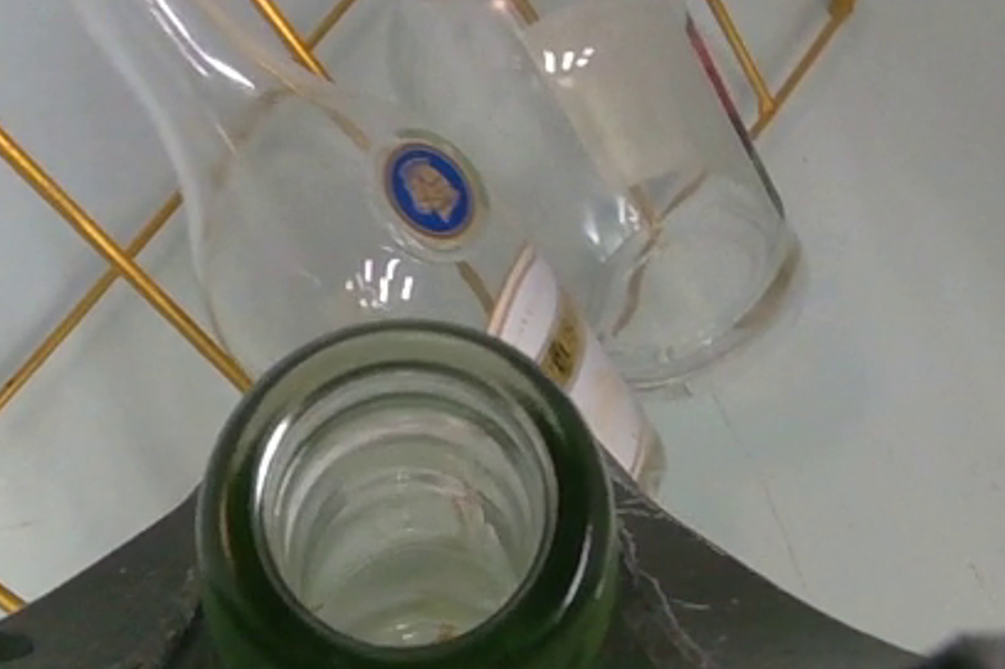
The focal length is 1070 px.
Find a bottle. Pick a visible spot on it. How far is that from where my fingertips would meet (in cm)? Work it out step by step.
Where the fingertips would meet: pixel (431, 447), depth ≈ 14.9 cm
Bottle: pixel (351, 230), depth ≈ 26.6 cm
Ahead = object depth − fingertip depth = 26.6 − 14.9 = 11.7 cm
Right of the fingertips ≈ -2.2 cm
Down from the fingertips ≈ -4.0 cm
Total distance = √(ahead² + right² + down²) = √(11.7² + (-2.2)² + (-4.0)²) = 12.6 cm
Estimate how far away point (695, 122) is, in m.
0.326
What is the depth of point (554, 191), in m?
0.322
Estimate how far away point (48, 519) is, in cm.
38.7
